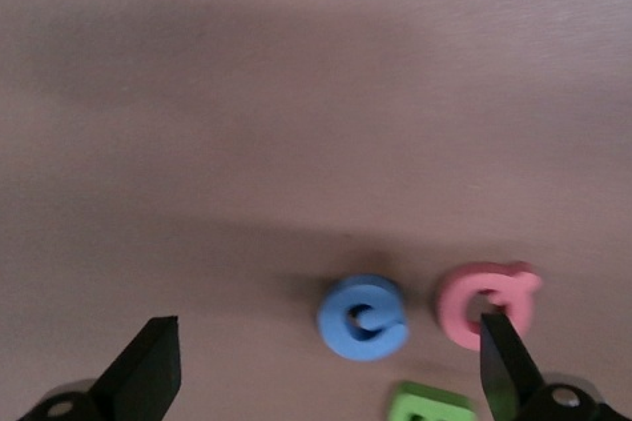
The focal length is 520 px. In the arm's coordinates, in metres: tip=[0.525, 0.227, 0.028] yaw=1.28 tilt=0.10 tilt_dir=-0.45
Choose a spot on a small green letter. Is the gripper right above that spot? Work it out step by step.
Small green letter: pixel (433, 420)
Spot straight below the gripper: (334, 290)
Offset right in the picture ≈ 0.038 m
Offset up in the picture ≈ -0.057 m
Picture right, in the arm's axes = (cos(yaw), sin(yaw)) = (cos(1.28), sin(1.28)) = (0.287, 0.958)
Picture up, in the arm's axes = (-sin(yaw), cos(yaw)) = (-0.958, 0.287)
Move = offset right × picture right + offset up × picture up = 0.038 × (0.287, 0.958) + (-0.057) × (-0.958, 0.287) = (0.066, 0.020) m
New position = tip + move = (0.525, 0.227) + (0.066, 0.020) = (0.591, 0.247) m
Length of the move = √(0.066² + 0.020²) = 0.069 m
Lined up (within 0.02 m)? 0.069 ≥ 0.02, so no
